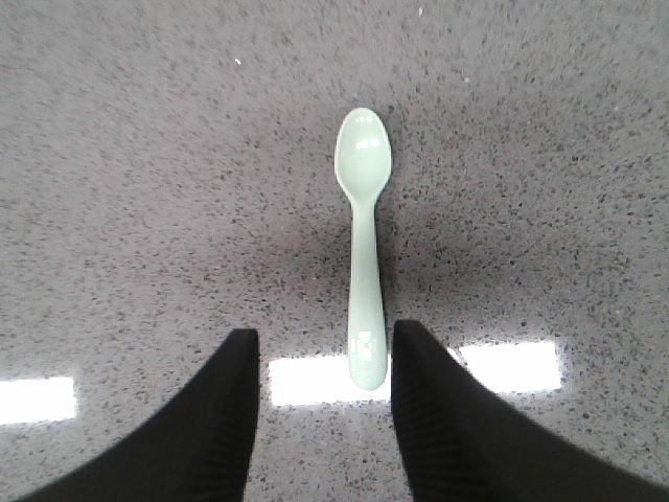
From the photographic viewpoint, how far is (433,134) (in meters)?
0.295

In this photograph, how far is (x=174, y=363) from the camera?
1.011ft

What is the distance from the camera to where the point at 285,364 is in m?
0.296

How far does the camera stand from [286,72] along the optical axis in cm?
31.5

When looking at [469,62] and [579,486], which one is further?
[469,62]

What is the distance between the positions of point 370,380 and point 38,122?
0.267 meters

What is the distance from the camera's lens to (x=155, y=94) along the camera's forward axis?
0.329 metres

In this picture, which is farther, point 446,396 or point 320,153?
point 320,153

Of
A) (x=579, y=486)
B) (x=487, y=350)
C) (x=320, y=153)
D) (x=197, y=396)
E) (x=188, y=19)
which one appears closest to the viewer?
(x=579, y=486)

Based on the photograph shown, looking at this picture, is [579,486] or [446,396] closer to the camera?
[579,486]

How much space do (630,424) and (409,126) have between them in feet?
0.632

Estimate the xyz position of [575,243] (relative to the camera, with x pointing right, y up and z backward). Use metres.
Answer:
(0.134, -0.008, -0.276)

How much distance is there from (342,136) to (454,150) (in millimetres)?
63

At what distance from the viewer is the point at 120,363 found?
1.029ft

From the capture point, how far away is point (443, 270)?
0.286 metres

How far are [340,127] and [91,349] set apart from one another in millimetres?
202

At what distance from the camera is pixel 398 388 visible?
0.113 metres

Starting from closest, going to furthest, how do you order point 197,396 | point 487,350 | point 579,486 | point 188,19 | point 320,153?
1. point 579,486
2. point 197,396
3. point 487,350
4. point 320,153
5. point 188,19

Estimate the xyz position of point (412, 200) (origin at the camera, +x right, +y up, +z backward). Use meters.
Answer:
(0.051, 0.016, -0.293)

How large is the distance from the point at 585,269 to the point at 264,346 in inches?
7.07

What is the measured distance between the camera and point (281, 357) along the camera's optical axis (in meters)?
0.297

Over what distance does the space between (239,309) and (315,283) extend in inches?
1.86

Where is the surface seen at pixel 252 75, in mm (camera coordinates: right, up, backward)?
(-43, 94, -319)
